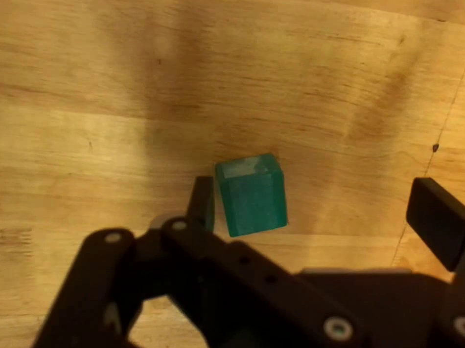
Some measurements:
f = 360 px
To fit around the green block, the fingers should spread 4 cm.
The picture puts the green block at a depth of 21 cm.
